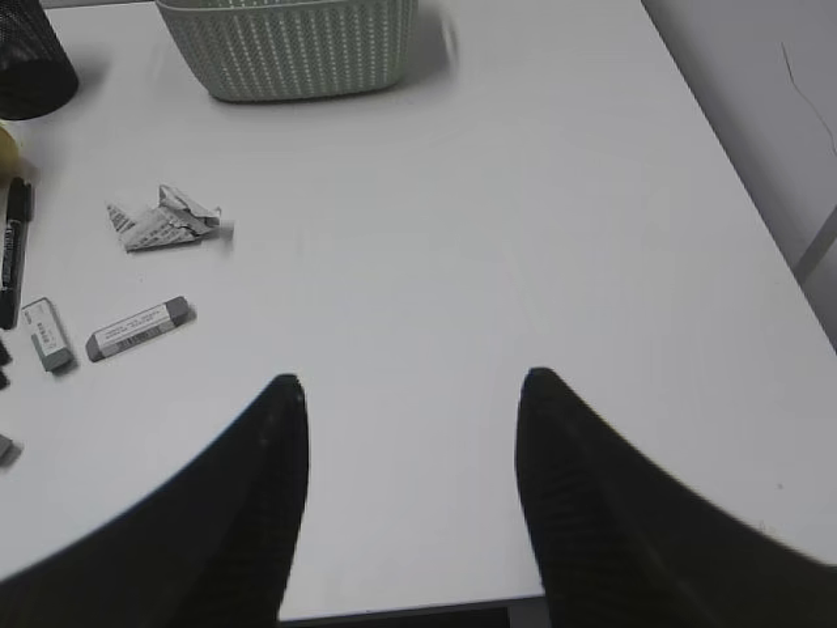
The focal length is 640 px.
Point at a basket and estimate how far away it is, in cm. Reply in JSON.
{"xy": [251, 51], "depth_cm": 49.0}
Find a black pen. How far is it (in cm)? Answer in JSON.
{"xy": [18, 208], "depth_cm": 45.6}
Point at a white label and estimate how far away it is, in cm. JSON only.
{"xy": [42, 323], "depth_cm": 39.3}
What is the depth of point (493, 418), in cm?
35.9
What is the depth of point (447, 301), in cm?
40.7
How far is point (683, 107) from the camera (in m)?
0.516
